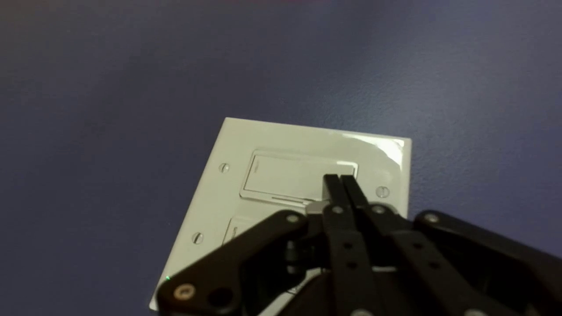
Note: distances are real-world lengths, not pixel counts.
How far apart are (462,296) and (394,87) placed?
0.557ft

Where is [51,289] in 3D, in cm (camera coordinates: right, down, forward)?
(-13.3, 7.5, 18.5)

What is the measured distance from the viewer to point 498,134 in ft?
0.621

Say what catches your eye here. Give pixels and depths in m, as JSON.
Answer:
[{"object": "cover plate", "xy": [212, 206], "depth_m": 0.192}]

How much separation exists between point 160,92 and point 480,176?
0.228 metres

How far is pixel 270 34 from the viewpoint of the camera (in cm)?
27.1

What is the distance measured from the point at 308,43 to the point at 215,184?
0.452ft

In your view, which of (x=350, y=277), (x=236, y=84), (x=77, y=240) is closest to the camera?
(x=350, y=277)

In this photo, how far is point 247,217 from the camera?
7.26 inches

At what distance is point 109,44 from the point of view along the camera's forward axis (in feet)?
0.993

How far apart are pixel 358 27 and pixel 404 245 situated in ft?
0.685

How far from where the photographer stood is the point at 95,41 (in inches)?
12.14

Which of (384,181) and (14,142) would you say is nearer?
(384,181)

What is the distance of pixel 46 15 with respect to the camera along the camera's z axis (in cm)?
35.5

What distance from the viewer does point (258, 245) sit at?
0.338 ft

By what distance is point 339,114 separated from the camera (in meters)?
0.215

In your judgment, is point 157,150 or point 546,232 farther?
point 157,150

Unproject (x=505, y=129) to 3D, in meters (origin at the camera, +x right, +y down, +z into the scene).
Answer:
(0.131, -0.018, 0.190)
